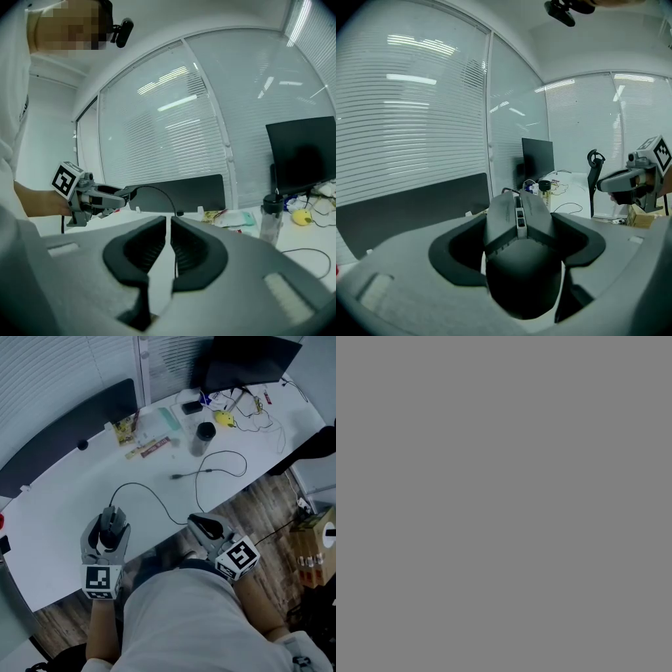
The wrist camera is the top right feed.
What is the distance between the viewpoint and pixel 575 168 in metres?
1.338

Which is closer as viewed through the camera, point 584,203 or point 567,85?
point 584,203

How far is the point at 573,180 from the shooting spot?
1.014 metres

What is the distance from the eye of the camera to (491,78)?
623 millimetres

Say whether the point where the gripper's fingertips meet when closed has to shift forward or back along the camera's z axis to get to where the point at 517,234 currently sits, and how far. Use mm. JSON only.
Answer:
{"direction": "back", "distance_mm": 29}

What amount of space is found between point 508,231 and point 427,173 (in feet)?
1.609

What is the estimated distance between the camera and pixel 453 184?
0.473 metres

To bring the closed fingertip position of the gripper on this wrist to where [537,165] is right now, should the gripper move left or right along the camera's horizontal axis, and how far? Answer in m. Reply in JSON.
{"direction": "right", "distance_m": 0.280}

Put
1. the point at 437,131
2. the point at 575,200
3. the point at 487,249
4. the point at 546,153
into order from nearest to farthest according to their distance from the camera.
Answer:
the point at 487,249, the point at 437,131, the point at 575,200, the point at 546,153

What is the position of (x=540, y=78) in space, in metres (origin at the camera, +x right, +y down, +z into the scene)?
(0.596, -1.645, 1.322)

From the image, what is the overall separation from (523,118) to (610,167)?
57.25 inches

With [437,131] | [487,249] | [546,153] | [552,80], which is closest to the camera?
[487,249]

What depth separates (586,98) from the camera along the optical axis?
3.344 feet

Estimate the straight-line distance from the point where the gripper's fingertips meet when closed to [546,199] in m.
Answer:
0.429

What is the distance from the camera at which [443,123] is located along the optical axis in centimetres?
44.7

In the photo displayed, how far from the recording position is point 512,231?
78mm

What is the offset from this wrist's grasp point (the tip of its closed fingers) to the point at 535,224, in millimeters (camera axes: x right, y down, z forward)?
(2, -1, -30)

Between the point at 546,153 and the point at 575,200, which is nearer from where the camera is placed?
the point at 575,200

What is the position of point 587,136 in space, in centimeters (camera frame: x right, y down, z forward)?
(125.5, -49.2, 113.9)

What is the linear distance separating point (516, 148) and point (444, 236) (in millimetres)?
877

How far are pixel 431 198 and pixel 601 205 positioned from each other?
2.055 m

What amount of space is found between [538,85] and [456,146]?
1.653 meters

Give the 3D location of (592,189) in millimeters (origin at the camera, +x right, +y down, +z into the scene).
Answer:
(828, 212, 707)

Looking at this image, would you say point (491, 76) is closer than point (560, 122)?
Yes

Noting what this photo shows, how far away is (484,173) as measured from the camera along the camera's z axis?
1.975 ft

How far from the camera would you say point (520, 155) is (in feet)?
3.109

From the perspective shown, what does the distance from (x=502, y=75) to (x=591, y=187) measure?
1346 mm
